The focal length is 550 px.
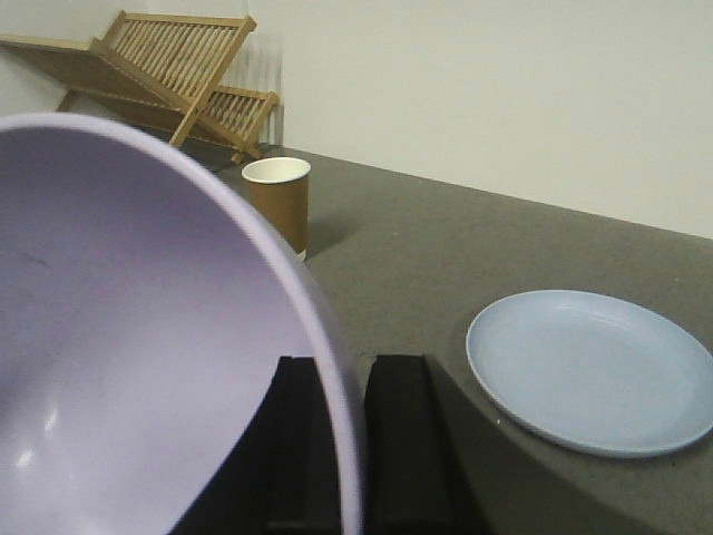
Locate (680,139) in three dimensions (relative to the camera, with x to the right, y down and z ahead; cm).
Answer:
(44.5, -15.0, 75.3)

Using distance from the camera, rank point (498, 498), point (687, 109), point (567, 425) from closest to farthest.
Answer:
point (498, 498) < point (567, 425) < point (687, 109)

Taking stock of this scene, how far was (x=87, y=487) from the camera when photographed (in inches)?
6.20

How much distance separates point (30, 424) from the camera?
160mm

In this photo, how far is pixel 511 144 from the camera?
0.905 metres

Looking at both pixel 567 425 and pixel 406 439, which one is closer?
pixel 406 439

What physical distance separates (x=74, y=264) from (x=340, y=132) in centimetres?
99.7

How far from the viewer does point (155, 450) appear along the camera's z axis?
0.524ft

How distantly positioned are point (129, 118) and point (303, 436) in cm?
133.0

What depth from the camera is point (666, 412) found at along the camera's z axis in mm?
482

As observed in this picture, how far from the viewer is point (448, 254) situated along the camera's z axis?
766 mm

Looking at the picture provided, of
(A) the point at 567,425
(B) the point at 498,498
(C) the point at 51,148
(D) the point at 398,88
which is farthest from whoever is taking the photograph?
(D) the point at 398,88

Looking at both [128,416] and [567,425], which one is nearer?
[128,416]

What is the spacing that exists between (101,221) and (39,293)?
0.109 feet

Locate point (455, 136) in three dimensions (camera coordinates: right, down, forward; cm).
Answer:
(17.8, -19.9, 96.3)

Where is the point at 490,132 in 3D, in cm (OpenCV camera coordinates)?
(22.9, -19.7, 91.9)

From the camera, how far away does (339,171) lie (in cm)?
107.5

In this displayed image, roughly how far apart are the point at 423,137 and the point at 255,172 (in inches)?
15.18

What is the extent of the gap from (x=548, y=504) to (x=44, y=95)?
1387mm

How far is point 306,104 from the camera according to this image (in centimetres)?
114.6

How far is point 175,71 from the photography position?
1166 mm

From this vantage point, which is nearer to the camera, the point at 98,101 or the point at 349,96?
the point at 349,96

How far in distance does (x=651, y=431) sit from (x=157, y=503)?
44.1 centimetres
